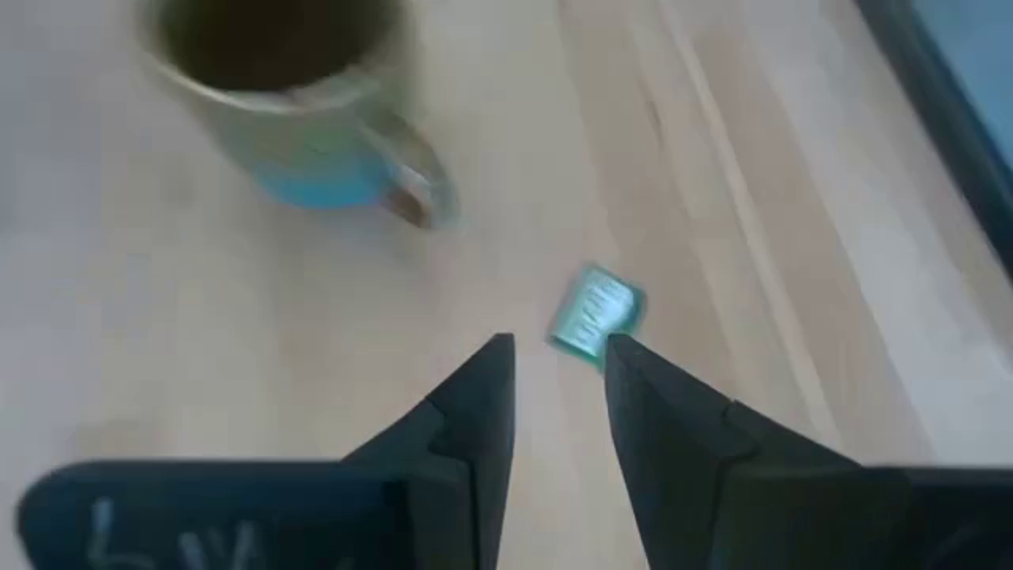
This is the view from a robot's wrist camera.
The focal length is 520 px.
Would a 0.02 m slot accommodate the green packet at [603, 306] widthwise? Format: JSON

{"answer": false}

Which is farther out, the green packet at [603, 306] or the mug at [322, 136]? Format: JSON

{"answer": "green packet"}

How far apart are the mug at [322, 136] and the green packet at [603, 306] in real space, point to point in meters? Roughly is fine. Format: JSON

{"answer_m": 0.17}

